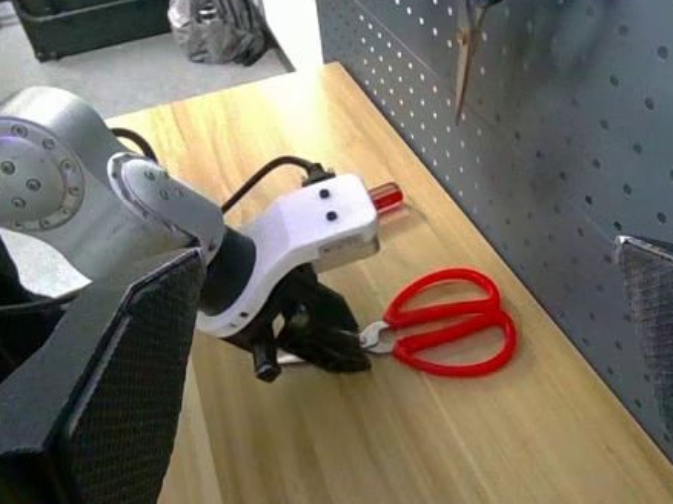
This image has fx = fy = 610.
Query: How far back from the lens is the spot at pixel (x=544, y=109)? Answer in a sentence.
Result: The camera is separated from the spot at pixel (x=544, y=109) by 363 millimeters.
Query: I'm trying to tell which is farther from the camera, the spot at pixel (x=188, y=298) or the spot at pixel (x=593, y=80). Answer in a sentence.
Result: Between the spot at pixel (x=188, y=298) and the spot at pixel (x=593, y=80), the one lying at greater depth is the spot at pixel (x=593, y=80).
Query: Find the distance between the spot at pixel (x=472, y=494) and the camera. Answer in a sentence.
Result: The z-distance from the camera to the spot at pixel (x=472, y=494) is 329 millimeters.
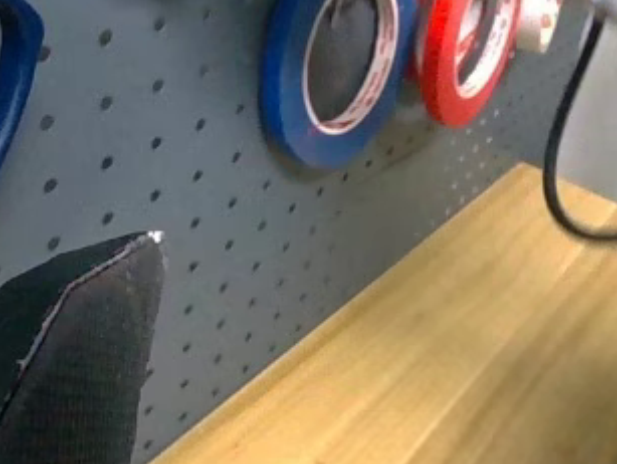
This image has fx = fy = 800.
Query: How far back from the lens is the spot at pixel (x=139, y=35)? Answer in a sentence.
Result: The camera is separated from the spot at pixel (x=139, y=35) by 271 millimeters.
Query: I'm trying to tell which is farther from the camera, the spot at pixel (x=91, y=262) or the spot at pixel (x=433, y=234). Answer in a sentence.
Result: Between the spot at pixel (x=91, y=262) and the spot at pixel (x=433, y=234), the one lying at greater depth is the spot at pixel (x=433, y=234).
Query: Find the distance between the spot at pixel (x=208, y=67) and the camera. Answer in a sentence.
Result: The z-distance from the camera to the spot at pixel (x=208, y=67) is 309 millimeters.
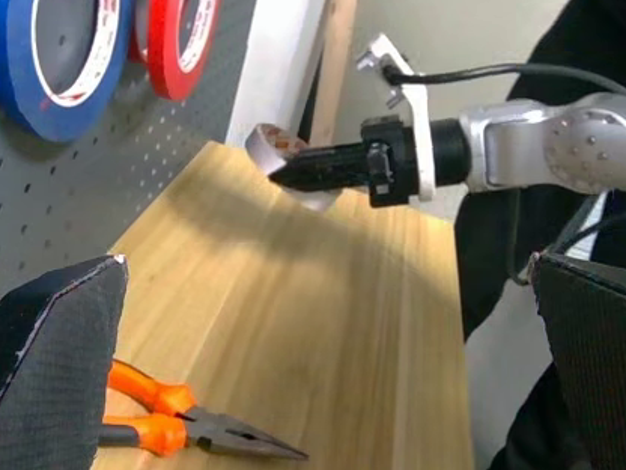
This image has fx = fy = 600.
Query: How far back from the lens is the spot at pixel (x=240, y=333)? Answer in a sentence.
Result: The camera is separated from the spot at pixel (x=240, y=333) by 409 millimeters.
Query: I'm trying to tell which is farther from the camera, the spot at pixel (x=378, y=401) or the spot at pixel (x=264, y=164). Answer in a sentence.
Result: Between the spot at pixel (x=378, y=401) and the spot at pixel (x=264, y=164), the one lying at greater depth is the spot at pixel (x=264, y=164).
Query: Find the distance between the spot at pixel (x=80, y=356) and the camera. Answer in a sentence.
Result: The z-distance from the camera to the spot at pixel (x=80, y=356) is 81 millimeters.
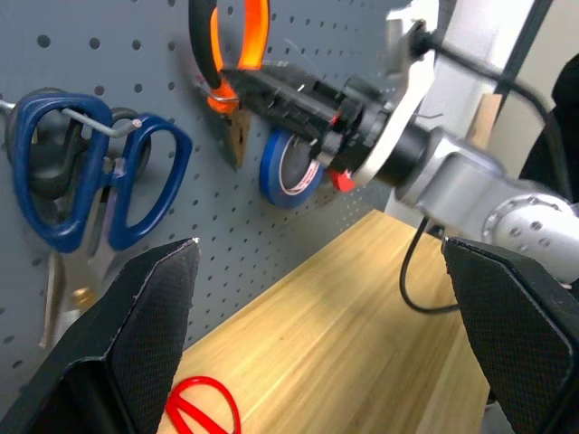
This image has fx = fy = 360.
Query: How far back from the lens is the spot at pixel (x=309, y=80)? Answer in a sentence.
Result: The camera is separated from the spot at pixel (x=309, y=80) by 231 millimeters.
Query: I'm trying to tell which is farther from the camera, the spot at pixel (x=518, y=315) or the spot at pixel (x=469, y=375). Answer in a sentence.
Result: Between the spot at pixel (x=518, y=315) and the spot at pixel (x=469, y=375), the one lying at greater depth is the spot at pixel (x=469, y=375).
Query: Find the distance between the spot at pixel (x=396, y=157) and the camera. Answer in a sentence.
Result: The z-distance from the camera to the spot at pixel (x=396, y=157) is 238 millimeters.
